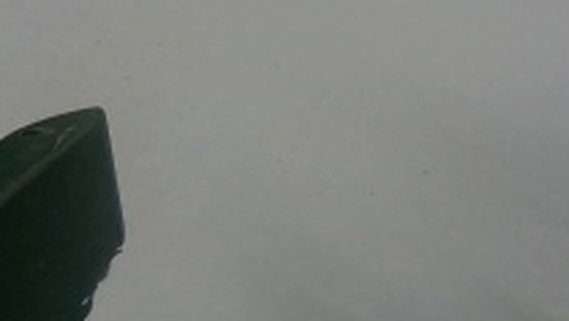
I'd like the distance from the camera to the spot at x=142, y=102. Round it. Approximately 0.18 m.
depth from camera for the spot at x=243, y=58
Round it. Approximately 0.19 m.
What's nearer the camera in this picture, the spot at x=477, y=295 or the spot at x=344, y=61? The spot at x=477, y=295.
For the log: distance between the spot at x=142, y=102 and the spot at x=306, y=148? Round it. Approximately 0.05 m.
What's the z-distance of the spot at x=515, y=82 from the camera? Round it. Approximately 0.16 m.
